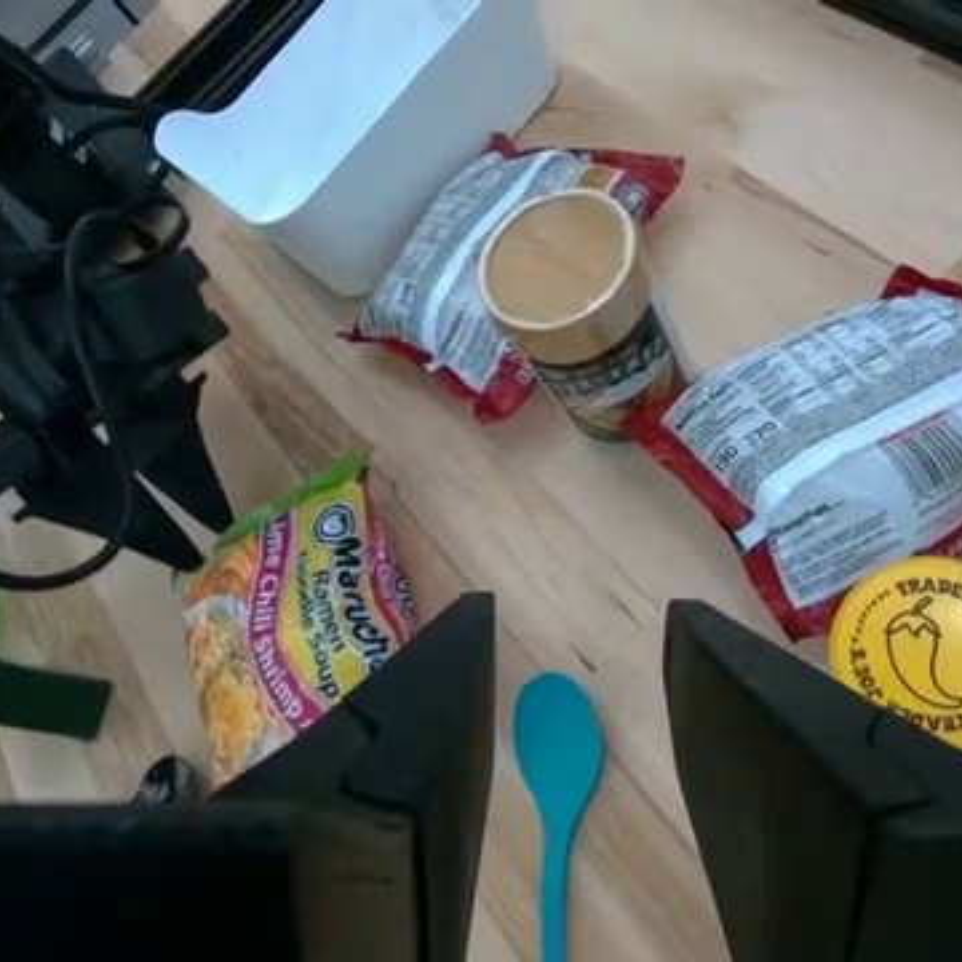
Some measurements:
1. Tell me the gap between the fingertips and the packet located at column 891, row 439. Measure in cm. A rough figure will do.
I estimate 22 cm.
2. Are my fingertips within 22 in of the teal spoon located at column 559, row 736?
yes
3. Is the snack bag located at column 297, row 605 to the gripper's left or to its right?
Left, that's it.
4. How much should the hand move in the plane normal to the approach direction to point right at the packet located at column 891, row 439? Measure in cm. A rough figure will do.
To center the packet located at column 891, row 439 on the tool axis, the gripper moves 12 cm to the right and 3 cm down.
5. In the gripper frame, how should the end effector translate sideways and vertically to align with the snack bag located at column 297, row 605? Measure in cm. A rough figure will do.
Move the gripper 10 cm to the left and 12 cm down.
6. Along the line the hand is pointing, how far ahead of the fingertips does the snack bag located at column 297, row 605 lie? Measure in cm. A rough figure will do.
The snack bag located at column 297, row 605: 23 cm.
